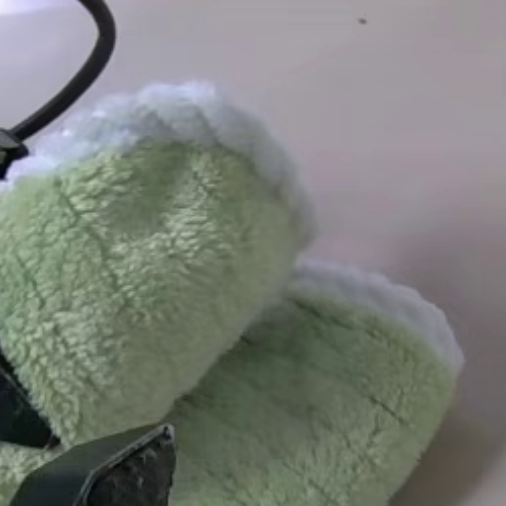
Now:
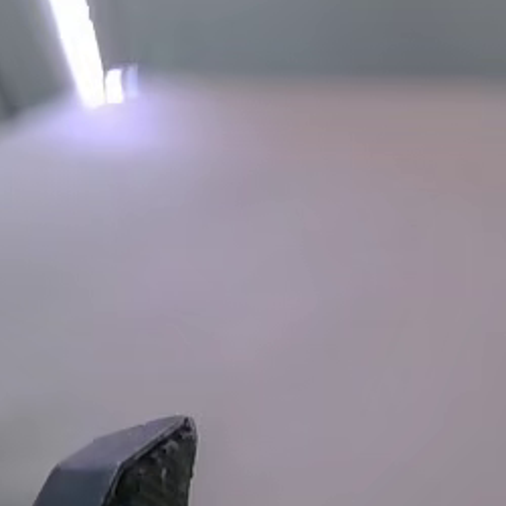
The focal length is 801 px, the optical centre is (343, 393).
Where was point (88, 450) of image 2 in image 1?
on the gripper
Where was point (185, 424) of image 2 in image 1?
on the gripper
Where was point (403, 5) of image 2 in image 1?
out of view
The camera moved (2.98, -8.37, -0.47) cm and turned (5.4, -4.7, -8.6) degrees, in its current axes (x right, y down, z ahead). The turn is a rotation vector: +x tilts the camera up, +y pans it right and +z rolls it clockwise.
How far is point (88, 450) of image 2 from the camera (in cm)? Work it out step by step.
Match in image 1: it moves with the camera, so can't triangulate
Estimated depth ≈ 8.2 cm
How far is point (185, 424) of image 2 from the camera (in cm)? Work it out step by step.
Match in image 1: it moves with the camera, so can't triangulate
Estimated depth ≈ 10.0 cm
